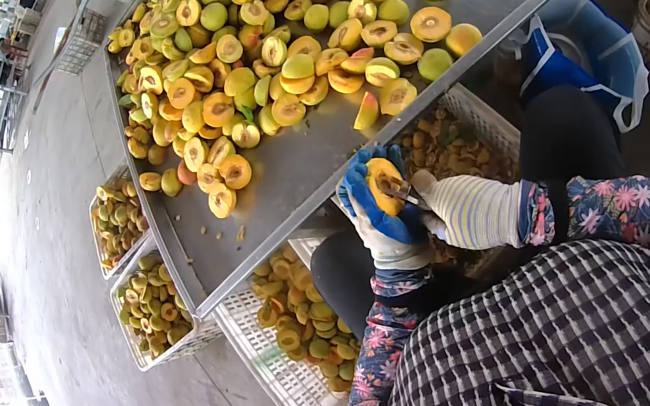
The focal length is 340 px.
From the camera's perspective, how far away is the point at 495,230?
0.312 m

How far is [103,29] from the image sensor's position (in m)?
2.202

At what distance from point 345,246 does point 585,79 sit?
0.592 meters

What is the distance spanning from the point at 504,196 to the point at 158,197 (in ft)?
2.609

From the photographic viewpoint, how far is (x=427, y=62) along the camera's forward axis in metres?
0.491

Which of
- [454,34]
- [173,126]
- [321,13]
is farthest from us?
[173,126]

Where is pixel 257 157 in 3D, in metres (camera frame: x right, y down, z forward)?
(-0.138, -0.091, 0.676)

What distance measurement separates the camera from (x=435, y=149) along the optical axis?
2.876ft

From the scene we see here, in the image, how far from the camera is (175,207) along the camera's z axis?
2.595ft

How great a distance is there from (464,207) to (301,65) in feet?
1.256

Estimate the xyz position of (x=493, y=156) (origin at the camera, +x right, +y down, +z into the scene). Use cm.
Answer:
(42.0, -11.5, 77.4)

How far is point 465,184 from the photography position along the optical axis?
1.121 ft

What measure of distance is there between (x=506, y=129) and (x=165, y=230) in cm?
78.7

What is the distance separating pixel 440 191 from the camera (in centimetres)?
34.9

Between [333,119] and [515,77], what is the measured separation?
52.3cm

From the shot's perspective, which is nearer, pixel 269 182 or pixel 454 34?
pixel 454 34

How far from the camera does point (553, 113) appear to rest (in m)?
0.359

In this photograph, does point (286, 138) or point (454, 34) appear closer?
point (454, 34)

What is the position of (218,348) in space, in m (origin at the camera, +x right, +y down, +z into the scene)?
(-0.448, 0.592, 1.260)

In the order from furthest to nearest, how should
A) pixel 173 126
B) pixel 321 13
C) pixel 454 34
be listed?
1. pixel 173 126
2. pixel 321 13
3. pixel 454 34

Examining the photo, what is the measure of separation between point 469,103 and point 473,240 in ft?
1.394

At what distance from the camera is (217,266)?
2.351 ft
